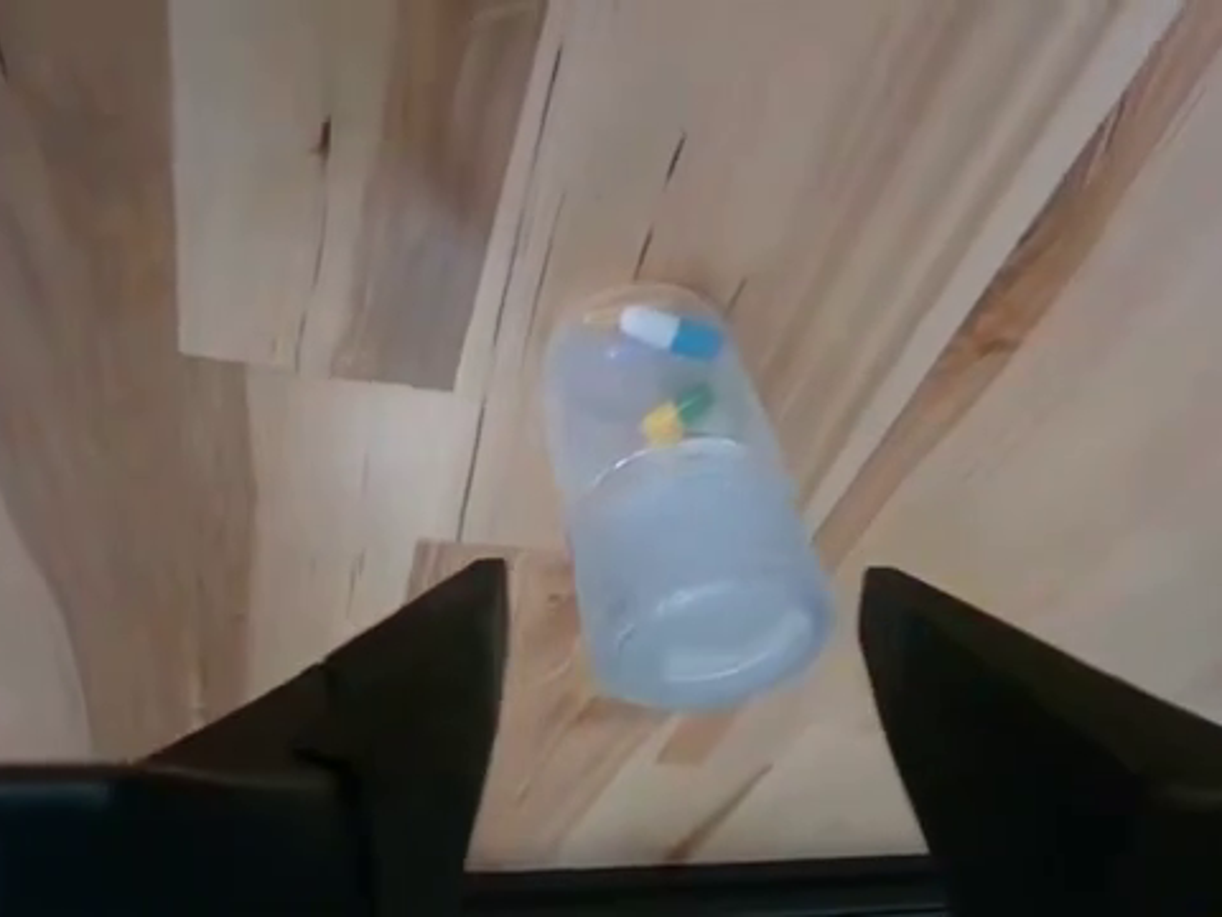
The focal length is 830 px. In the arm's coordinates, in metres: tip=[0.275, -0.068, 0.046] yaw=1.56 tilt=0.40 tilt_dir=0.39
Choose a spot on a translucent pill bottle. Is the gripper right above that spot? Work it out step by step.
Translucent pill bottle: at (681, 513)
Going straight down, the gripper lands at: (698, 609)
Offset right in the picture ≈ -0.001 m
Offset up in the picture ≈ 0.010 m
Picture right, in the arm's axes = (cos(yaw), sin(yaw)) = (cos(1.56), sin(1.56)) = (0.011, 1.000)
Picture up, in the arm's axes = (-sin(yaw), cos(yaw)) = (-1.000, 0.011)
Move = offset right * picture right + offset up * picture up = -0.001 * (0.011, 1.000) + 0.010 * (-1.000, 0.011) = (-0.010, -0.001) m
Target = tip + move = (0.275, -0.068) + (-0.010, -0.001) = (0.265, -0.069) m
Distance to move = sqrt((-0.010)^2 + (-0.001)^2) = 0.010 m
Lined up (within 0.02 m)? 0.010 < 0.02, so yes
